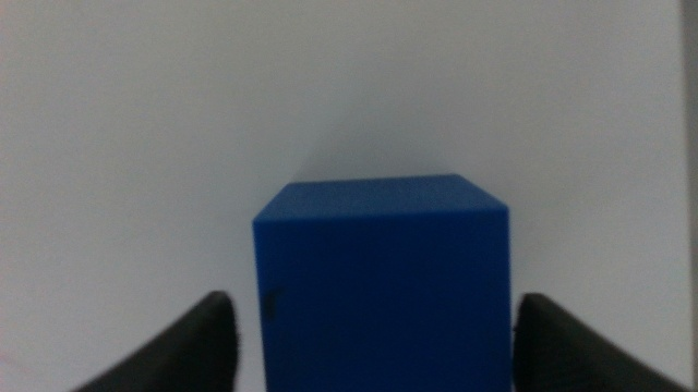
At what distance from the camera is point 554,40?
153mm

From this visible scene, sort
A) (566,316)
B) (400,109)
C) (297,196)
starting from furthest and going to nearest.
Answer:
1. (400,109)
2. (297,196)
3. (566,316)

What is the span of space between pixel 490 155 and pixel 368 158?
3.9cm

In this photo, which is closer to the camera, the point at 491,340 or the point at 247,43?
the point at 491,340

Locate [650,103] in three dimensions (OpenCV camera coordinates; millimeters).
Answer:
(94, -28, 155)

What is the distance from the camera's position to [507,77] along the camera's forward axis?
15.5 cm

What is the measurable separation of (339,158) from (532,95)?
6.4 cm

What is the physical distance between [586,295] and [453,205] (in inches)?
3.24

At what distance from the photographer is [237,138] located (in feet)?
0.532

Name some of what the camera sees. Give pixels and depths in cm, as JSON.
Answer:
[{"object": "blue cube", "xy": [382, 282], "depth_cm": 10.9}]

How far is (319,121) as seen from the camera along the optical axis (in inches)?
6.27

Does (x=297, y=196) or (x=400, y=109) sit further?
(x=400, y=109)

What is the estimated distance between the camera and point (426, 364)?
4.35 inches

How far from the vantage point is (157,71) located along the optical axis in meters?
0.161

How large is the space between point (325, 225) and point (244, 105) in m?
0.070

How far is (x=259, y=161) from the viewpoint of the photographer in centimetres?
16.3

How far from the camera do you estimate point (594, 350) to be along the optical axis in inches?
3.49

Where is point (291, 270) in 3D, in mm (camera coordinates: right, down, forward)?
(-13, 17, 109)
